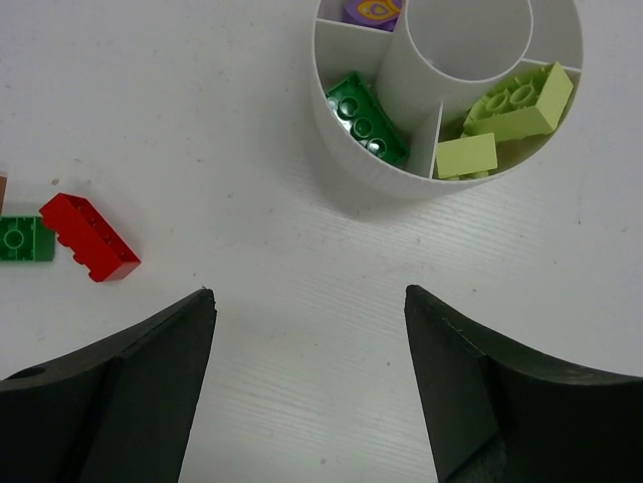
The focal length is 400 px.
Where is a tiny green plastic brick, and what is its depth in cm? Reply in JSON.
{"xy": [525, 105], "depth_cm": 20.8}
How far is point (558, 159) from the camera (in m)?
0.308
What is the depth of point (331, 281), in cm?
29.8
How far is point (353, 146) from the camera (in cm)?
21.0
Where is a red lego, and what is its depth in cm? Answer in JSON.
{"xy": [83, 230], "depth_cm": 26.0}
